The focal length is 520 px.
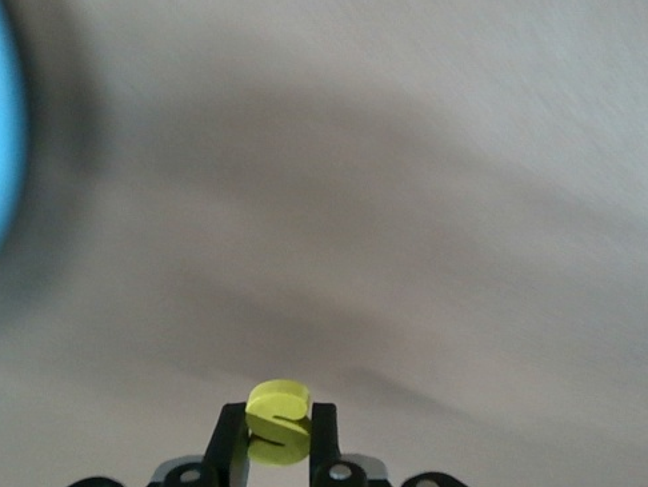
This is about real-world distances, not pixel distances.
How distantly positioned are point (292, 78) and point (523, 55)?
73 mm

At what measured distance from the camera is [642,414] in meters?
0.18

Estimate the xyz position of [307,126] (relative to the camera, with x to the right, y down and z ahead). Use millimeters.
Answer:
(-6, -39, 173)

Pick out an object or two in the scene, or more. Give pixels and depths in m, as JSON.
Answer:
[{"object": "small yellow letter", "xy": [279, 415], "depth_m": 0.146}]

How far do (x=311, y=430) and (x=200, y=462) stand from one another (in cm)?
3.4

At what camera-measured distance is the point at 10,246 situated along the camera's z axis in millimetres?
200

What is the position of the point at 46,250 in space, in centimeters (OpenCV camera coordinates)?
(-10.9, 0.3, 19.8)

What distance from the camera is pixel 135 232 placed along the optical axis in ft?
0.63

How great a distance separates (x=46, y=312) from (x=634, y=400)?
225mm

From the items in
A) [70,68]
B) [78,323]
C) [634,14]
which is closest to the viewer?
[634,14]

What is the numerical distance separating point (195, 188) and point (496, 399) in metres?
0.13

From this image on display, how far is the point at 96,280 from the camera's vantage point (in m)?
0.20

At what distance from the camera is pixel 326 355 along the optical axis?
19.5 centimetres

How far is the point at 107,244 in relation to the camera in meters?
0.19

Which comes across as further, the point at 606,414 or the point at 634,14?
the point at 606,414

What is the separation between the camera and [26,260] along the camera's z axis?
0.20 m

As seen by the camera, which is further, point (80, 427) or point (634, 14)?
point (80, 427)

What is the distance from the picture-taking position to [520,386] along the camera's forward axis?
188mm
